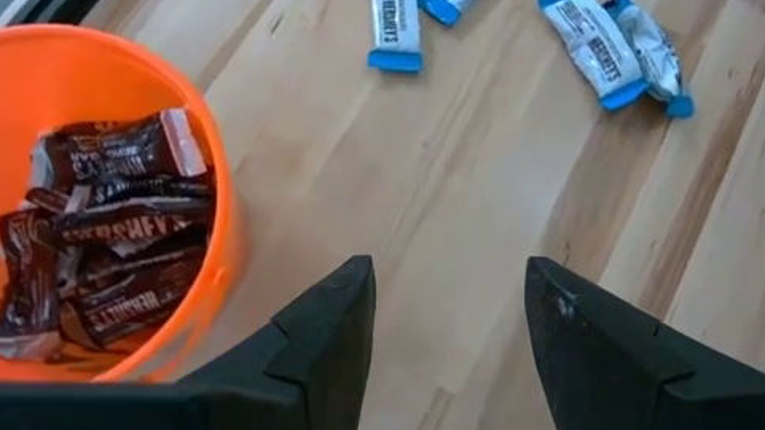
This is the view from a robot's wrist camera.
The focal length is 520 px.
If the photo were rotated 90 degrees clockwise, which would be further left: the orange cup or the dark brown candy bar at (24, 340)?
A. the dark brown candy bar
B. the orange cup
A. the dark brown candy bar
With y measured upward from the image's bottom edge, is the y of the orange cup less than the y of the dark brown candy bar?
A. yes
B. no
B. no
